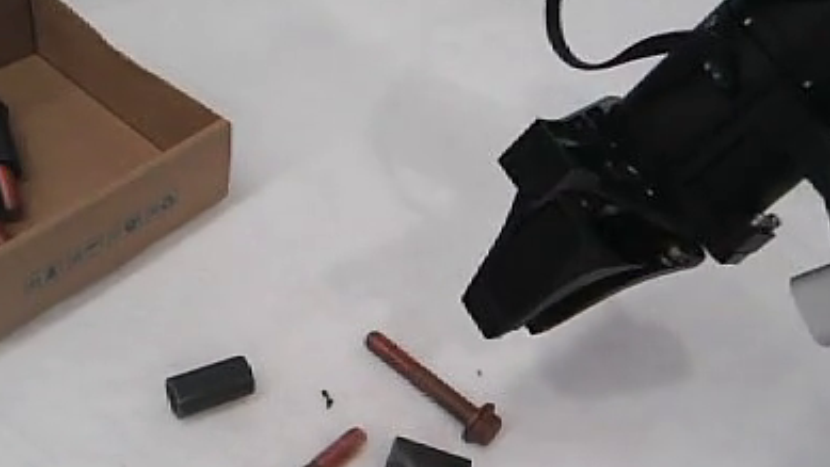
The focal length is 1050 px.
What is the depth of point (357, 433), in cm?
43.7
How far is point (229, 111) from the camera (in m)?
0.561
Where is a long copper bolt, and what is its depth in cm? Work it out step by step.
Position in the image: (481, 421)
Edge pixels: (391, 339), (494, 438)
Span in pixels = sqrt((494 - 391)^2 + (438 - 339)^2) = 143 px
True span: about 6.5 cm
Depth = focal length * true span / span in pixels = 1050 * 6.5 / 143 = 47.7 cm
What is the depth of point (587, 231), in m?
0.352
